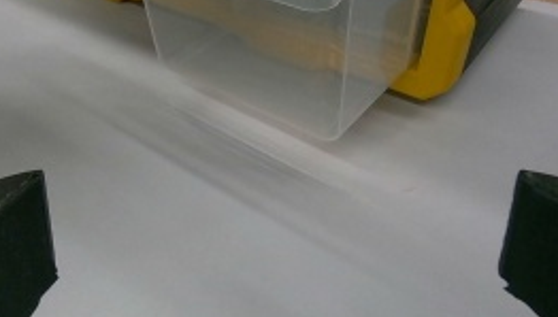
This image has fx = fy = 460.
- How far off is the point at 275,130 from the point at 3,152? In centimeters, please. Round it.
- 15 cm
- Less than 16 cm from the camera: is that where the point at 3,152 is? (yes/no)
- no
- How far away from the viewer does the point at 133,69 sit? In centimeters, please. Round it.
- 29 cm
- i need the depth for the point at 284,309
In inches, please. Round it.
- 7 in
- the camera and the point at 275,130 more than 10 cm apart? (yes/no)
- yes
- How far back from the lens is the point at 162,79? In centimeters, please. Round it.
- 28 cm
